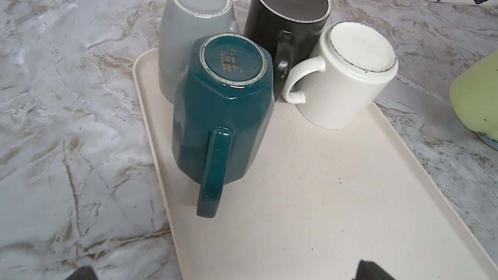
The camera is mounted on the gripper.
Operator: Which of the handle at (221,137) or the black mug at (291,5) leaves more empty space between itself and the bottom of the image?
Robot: the black mug
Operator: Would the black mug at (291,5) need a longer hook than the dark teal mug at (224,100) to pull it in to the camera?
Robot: yes
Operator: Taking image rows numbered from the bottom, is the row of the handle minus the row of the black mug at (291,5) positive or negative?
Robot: negative
